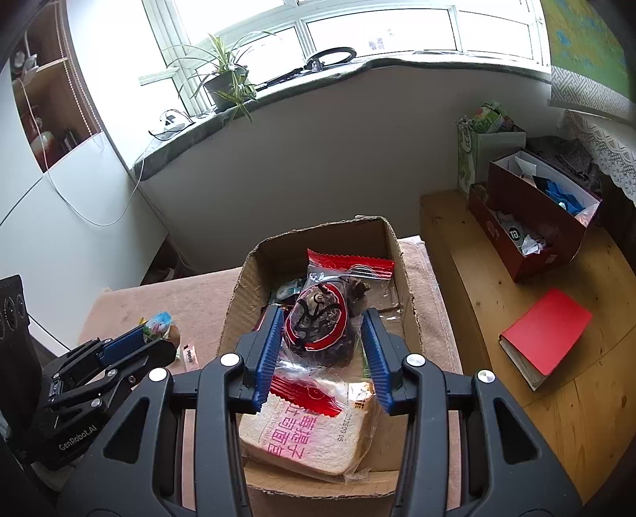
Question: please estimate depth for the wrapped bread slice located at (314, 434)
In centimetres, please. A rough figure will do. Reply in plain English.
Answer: Roughly 14 centimeters.

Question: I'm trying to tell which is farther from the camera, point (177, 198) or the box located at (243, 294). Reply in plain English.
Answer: Point (177, 198), I'd say.

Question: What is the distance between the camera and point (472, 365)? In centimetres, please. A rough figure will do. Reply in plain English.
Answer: 44 centimeters or so.

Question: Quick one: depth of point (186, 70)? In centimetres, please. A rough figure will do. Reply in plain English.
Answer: I'd say 98 centimeters.

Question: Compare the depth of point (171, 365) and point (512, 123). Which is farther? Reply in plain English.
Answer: Point (512, 123) is the farther one.

